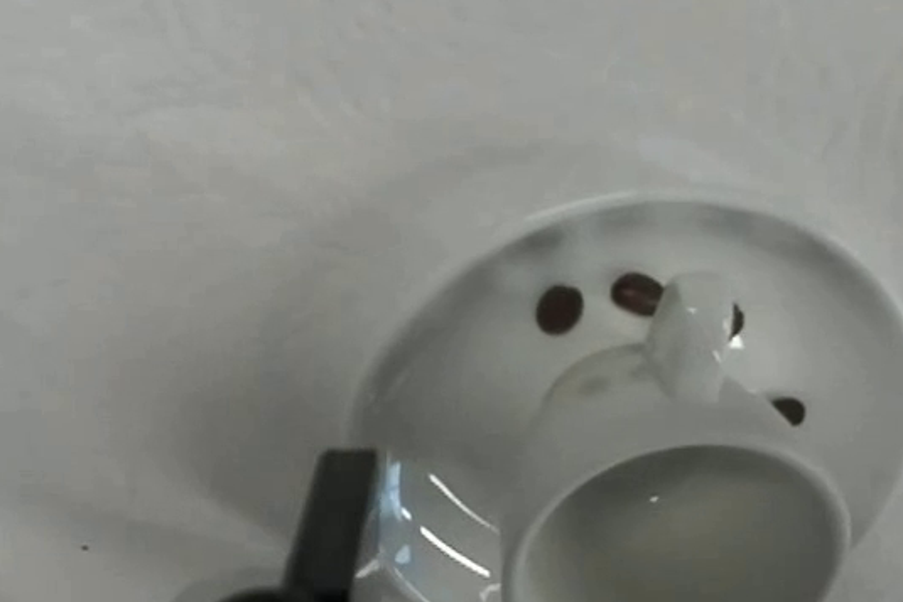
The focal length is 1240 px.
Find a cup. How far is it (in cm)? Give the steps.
Location: (674, 532)
Edge pixels: (503, 583), (790, 428)
Size in pixels = √((790 - 503)² + (583 - 428)²) = 326 px
Real size ≈ 5.8 cm
Depth = focal length × real size / size in pixels = 1240 × 5.8 / 326 = 22.1 cm
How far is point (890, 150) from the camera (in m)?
0.24
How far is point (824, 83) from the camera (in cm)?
23.5
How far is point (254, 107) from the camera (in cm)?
22.7
